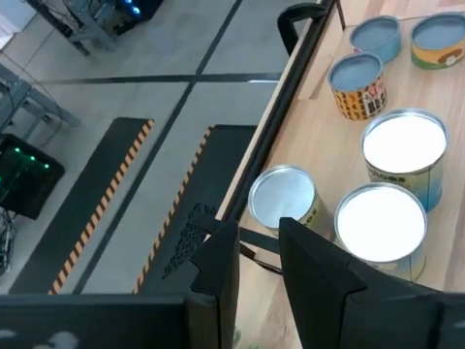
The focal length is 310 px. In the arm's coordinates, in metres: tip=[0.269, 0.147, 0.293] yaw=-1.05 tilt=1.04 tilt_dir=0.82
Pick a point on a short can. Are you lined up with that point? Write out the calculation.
Short can: at (282, 197)
Spot straight below the gripper: (370, 344)
Gap right in the picture ~ -0.036 m
Gap up in the picture ~ 0.115 m
Picture right, in the arm's axes = (cos(yaw), sin(yaw)) = (cos(-1.05), sin(-1.05)) = (0.498, -0.867)
Picture up, in the arm's axes = (-sin(yaw), cos(yaw)) = (0.867, 0.498)
Move = gap right * picture right + gap up * picture up = -0.036 * (0.498, -0.867) + 0.115 * (0.867, 0.498) = (0.082, 0.088) m
Goal = tip + move = (0.269, 0.147) + (0.082, 0.088) = (0.351, 0.235) m
Distance to move = sqrt(0.082**2 + 0.088**2) = 0.120 m
Lined up (within 0.02 m)? 0.120 >= 0.02, so no
